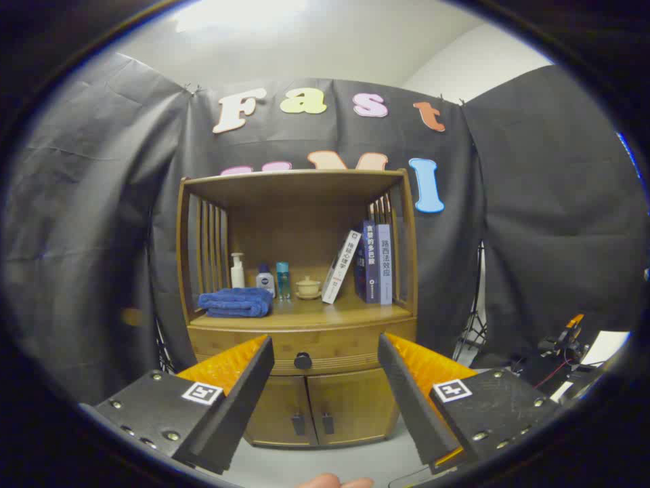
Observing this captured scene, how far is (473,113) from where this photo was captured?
967 millimetres

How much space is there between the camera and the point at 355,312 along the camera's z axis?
536 mm

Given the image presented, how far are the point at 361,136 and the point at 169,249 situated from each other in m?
1.034

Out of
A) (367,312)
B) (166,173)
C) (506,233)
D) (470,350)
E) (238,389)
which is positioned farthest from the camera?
(470,350)

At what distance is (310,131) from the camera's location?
910mm

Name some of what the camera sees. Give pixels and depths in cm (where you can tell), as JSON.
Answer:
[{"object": "white book", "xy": [341, 266], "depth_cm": 64.8}, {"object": "small dark-capped bottle", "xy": [265, 280], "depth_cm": 72.2}, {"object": "white pump bottle", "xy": [237, 270], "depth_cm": 70.5}, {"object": "counter", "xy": [340, 312], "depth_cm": 54.2}, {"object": "person", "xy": [334, 482]}, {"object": "wooden cabinet", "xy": [299, 298], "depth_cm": 71.9}]

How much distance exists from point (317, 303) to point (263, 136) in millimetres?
854

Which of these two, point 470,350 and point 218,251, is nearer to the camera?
point 218,251

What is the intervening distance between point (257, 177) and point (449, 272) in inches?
37.59

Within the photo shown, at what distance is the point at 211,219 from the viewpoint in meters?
0.632

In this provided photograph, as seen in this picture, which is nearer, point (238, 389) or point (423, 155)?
point (238, 389)

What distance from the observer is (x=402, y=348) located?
0.382 ft

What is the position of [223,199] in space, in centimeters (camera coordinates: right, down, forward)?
(-31.6, -16.1, 63.1)

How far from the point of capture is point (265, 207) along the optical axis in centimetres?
79.7

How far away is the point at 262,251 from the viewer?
805mm

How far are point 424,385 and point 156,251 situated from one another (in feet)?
3.326

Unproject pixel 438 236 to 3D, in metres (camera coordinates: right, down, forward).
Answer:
(0.527, -0.046, 0.940)

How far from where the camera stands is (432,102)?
1044mm
